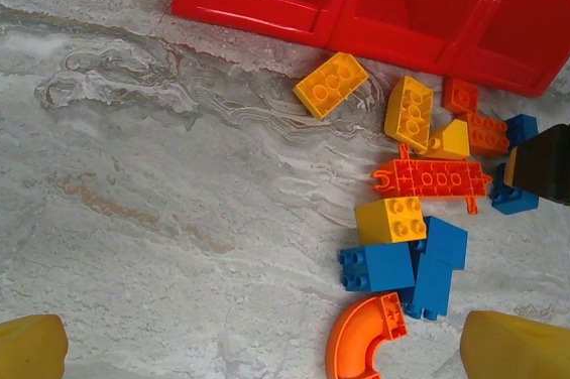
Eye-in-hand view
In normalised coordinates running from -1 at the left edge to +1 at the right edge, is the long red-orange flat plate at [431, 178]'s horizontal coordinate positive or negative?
positive

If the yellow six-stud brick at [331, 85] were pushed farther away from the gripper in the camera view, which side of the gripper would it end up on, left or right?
right

